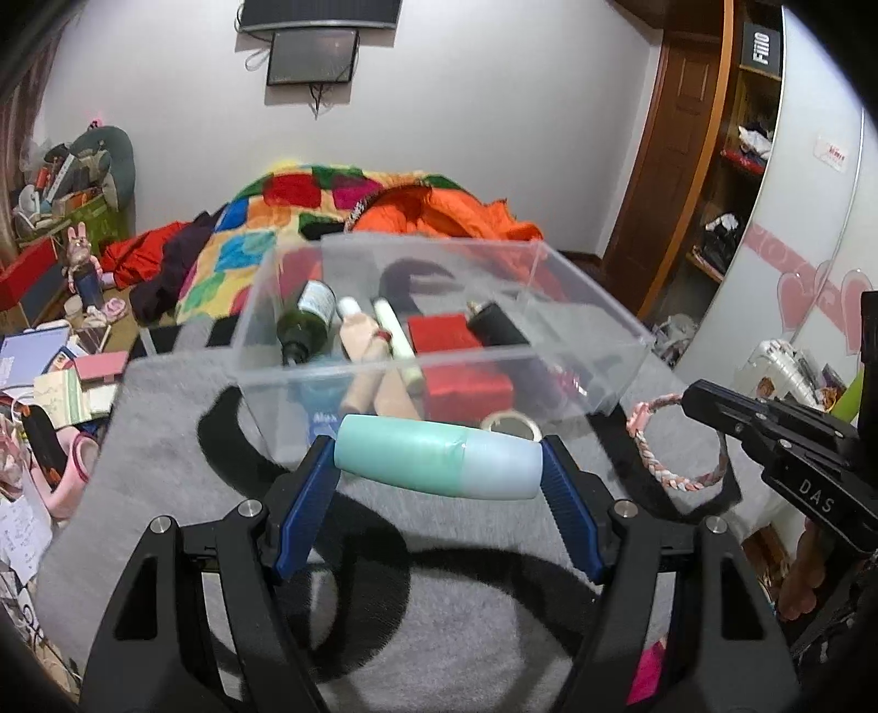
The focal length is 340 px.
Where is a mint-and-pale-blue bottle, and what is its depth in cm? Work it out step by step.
Pixel: (425, 456)
Opposite edges: (432, 494), (444, 423)
Size in the image = sqrt((444 - 432)^2 + (494 - 423)^2) = 72 px
Physical size ≈ 2.4 cm
Depth = focal length * physical size / size in the image = 340 * 2.4 / 72 = 11.3 cm
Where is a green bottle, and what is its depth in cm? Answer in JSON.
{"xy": [303, 325], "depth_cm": 23.2}
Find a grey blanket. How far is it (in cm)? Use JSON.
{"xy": [471, 610], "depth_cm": 12.4}
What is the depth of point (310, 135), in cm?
130.9
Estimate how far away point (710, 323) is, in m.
1.016
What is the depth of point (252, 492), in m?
0.156
